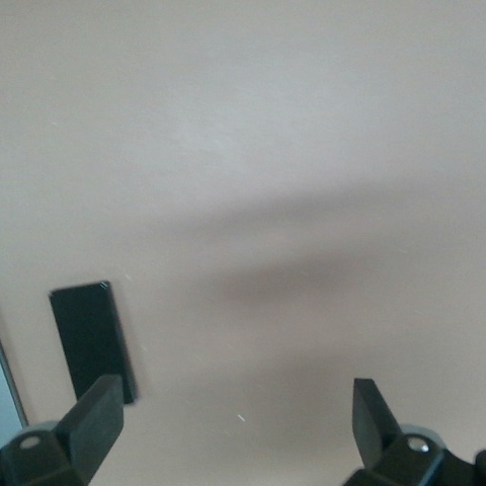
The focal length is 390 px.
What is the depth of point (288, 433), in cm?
49.7
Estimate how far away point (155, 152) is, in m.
0.435
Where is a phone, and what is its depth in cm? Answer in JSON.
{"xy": [86, 316], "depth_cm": 46.4}
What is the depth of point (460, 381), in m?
0.486
